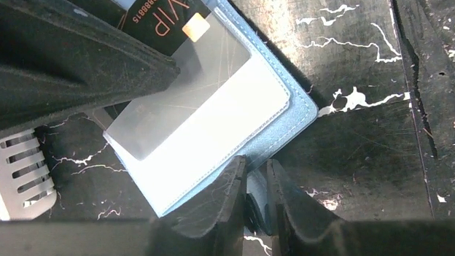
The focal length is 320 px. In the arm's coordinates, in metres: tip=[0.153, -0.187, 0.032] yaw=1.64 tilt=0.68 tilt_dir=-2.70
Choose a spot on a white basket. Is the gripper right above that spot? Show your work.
White basket: at (14, 171)
Going straight down, the gripper lands at: (255, 163)
Error right in the picture ~ -0.150 m
Error up in the picture ~ -0.020 m
Picture right, in the arm's axes = (cos(yaw), sin(yaw)) = (cos(1.64), sin(1.64)) = (-0.069, 0.998)
Picture up, in the arm's axes = (-sin(yaw), cos(yaw)) = (-0.998, -0.069)
Move = error right * picture right + error up * picture up = -0.150 * (-0.069, 0.998) + (-0.020) * (-0.998, -0.069) = (0.030, -0.148) m
New position = tip + move = (0.153, -0.187) + (0.030, -0.148) = (0.183, -0.335) m
Length of the move = sqrt(0.030**2 + (-0.148)**2) = 0.151 m
Lined up (within 0.02 m)? 0.151 >= 0.02, so no
